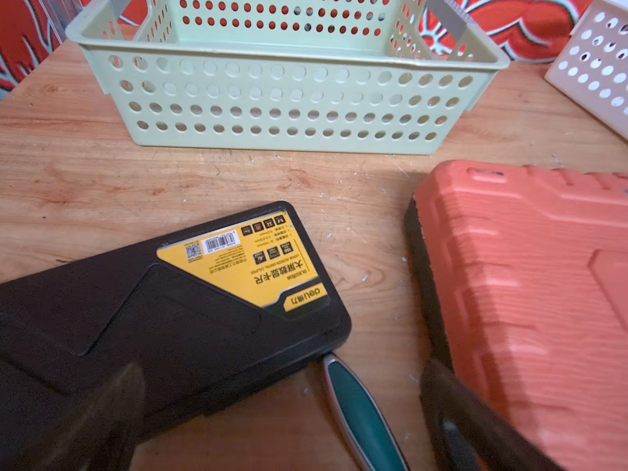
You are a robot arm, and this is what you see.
| the orange case at pixel column 545, row 244 horizontal side vs hand | right |
| forward reach from the fingertips to the orange case at pixel column 545, row 244 (centimeters) | 5 |
| the black case at pixel column 3, row 354 axial distance ahead of gripper (centimeters) | 2 |
